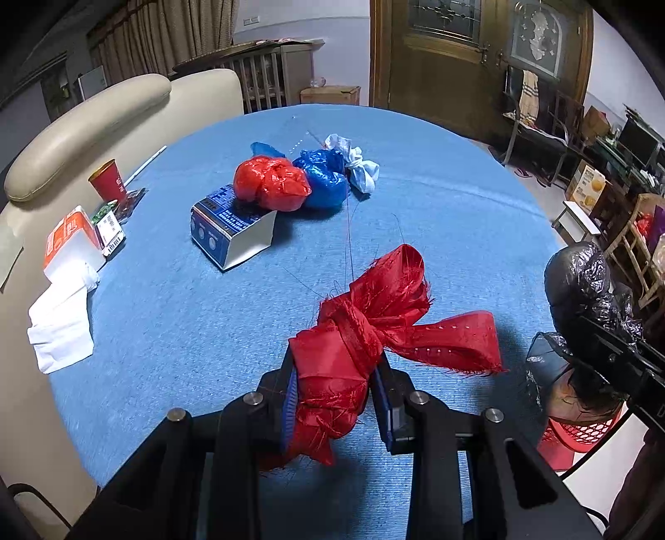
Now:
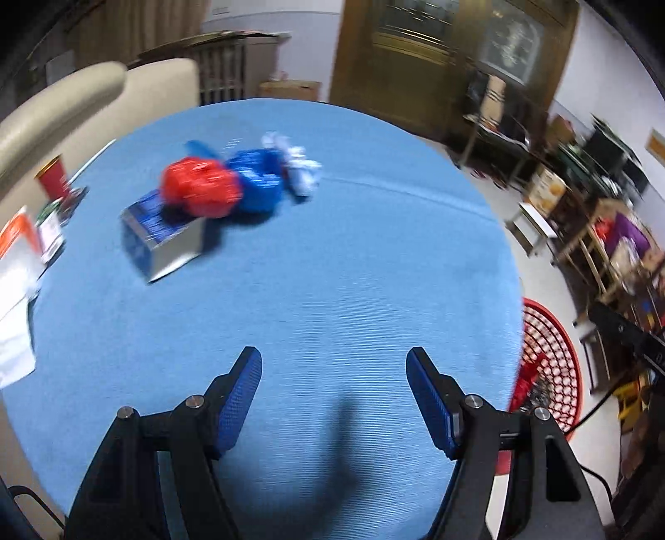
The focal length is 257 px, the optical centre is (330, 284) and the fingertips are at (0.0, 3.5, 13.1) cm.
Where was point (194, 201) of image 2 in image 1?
[269, 195]
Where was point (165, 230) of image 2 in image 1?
[238, 222]
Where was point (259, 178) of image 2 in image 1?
[326, 176]
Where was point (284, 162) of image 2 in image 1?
[348, 162]
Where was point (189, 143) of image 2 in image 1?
[254, 144]
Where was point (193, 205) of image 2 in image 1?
[267, 199]
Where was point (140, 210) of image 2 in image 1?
[212, 204]
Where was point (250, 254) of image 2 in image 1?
[319, 246]
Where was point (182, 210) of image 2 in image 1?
[256, 204]
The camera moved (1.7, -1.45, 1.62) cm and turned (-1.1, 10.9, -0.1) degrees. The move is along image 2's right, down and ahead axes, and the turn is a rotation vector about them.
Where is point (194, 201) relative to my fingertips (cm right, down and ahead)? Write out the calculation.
Same point in image 1: (269, 195)
Lens distortion: too large to triangulate
Depth ≈ 17.2 cm
Right of the camera ≈ -10.6 cm
Down from the camera ≈ -6.5 cm
Offset = (right, down, depth) - fingertips = (-10.6, -6.5, 17.2) - (0.0, 3.5, 13.1) = (-10.6, -10.0, 4.1) cm
Would the fingertips close on that exact spot? no
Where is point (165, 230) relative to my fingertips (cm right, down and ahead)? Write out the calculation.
Same point in image 1: (238, 222)
Lens distortion: too large to triangulate
Depth ≈ 18.3 cm
Right of the camera ≈ -14.2 cm
Down from the camera ≈ -4.6 cm
Offset = (right, down, depth) - fingertips = (-14.2, -4.6, 18.3) - (0.0, 3.5, 13.1) = (-14.2, -8.1, 5.2) cm
Would the fingertips close on that exact spot? no
